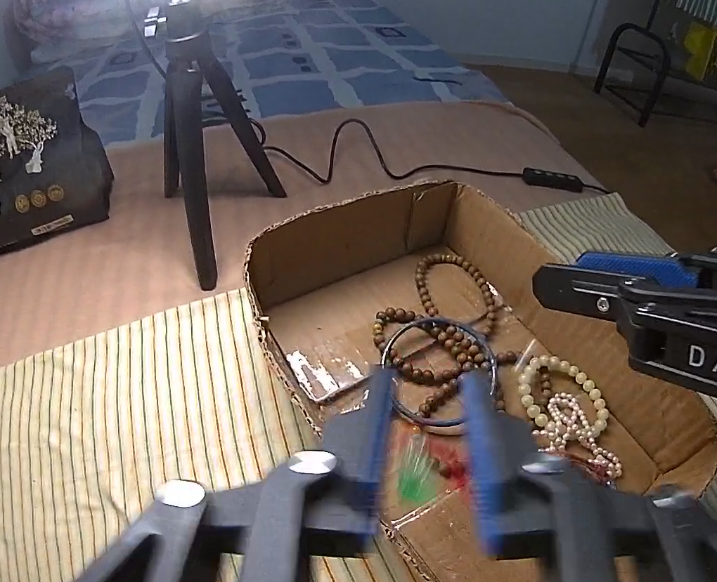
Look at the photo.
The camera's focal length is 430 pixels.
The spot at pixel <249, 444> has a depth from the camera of 23 centimetres.
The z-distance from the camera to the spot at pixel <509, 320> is 29 centimetres.
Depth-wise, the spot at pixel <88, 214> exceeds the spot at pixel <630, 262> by 19 centimetres.
